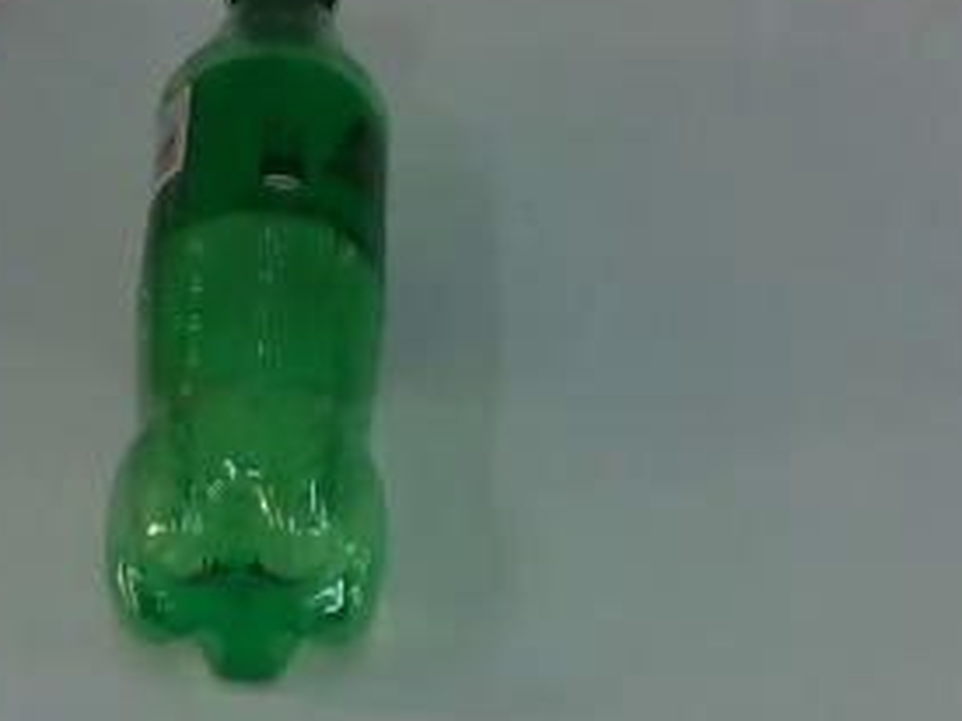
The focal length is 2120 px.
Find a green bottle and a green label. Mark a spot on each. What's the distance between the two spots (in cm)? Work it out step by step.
Green bottle: pixel (243, 516), depth ≈ 44.9 cm
Green label: pixel (274, 131), depth ≈ 51.5 cm
Offset across the image ≈ 9.5 cm
Depth offset = 51.5 − 44.9 = 6.6 cm
Distance = √(offset across the image² + depth offset²) = √(9.5² + 6.6²) = 11.6 cm
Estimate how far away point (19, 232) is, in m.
0.581
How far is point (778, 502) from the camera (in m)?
0.517
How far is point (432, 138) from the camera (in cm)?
60.7
